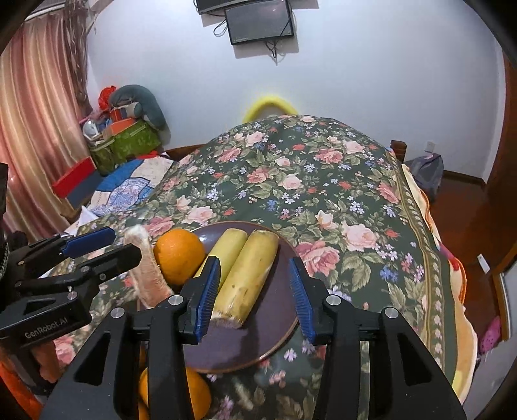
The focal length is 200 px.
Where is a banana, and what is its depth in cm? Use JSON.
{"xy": [239, 292], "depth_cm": 17.4}
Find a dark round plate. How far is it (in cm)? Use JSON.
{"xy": [225, 350], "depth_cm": 15.6}
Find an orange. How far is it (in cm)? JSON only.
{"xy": [178, 250], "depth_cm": 20.0}
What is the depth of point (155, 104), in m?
1.290
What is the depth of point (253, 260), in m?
0.196
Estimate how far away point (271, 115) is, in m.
1.245
